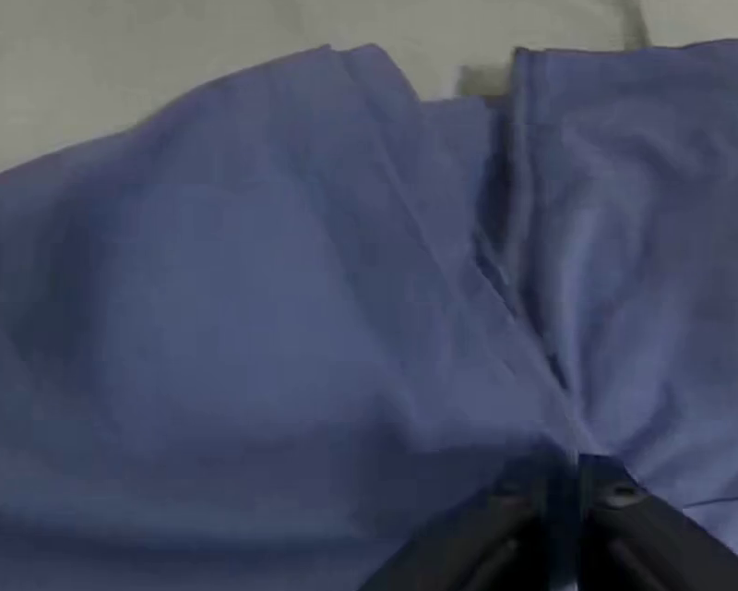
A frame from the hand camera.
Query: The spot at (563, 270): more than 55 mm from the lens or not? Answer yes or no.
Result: yes
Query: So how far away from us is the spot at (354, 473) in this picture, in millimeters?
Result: 112 mm
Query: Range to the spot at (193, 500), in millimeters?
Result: 105 mm
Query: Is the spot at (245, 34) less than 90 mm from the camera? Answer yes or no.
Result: no
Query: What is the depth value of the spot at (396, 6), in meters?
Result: 0.176 m
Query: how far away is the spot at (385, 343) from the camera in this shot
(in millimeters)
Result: 115 mm
